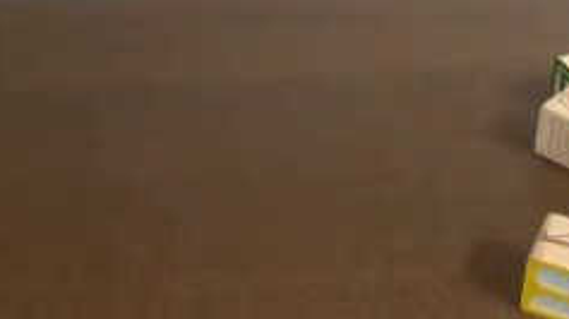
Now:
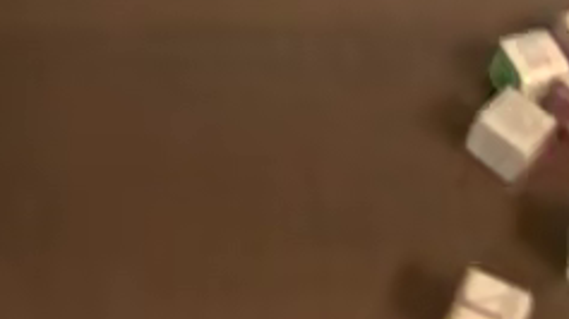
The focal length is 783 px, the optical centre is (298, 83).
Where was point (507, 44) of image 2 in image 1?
[566, 59]
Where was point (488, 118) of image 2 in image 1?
[551, 105]
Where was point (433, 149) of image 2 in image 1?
[500, 155]
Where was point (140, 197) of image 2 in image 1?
[206, 198]
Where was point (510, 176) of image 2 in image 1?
out of view
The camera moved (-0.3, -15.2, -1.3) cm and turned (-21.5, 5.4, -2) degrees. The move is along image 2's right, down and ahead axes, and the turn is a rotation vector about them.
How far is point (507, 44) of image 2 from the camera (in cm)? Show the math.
Same point in image 1: (566, 59)
Lens distortion: small
Without the rotation = (566, 59) rotated by (21.5, -5.4, 2) degrees = (510, -239)
Parallax in y = -239 − 44 = -283 px
Pixels from centre = -239 − 83 = -322 px
Depth = (focal length × move down − pixels from centre × move ahead) ÷ parallax = (783 × (-15.2) − (-322) × (-1.3)) ÷ (-283) = (-11901.6 − 418.6) ÷ (-283) = -12320.2 ÷ (-283) = 43.5 cm
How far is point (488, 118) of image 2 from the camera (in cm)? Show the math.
Same point in image 1: (551, 105)
Lens distortion: small
Without the rotation = (551, 105) rotated by (21.5, -5.4, 2) degrees = (488, -189)
Parallax in y = -189 − 118 = -307 px
Pixels from centre = -189 − 83 = -272 px
Depth = (focal length × move down − pixels from centre × move ahead) ÷ parallax = (783 × (-15.2) − (-272) × (-1.3)) ÷ (-307) = (-11901.6 − 353.6) ÷ (-307) = -12255.2 ÷ (-307) = 39.9 cm
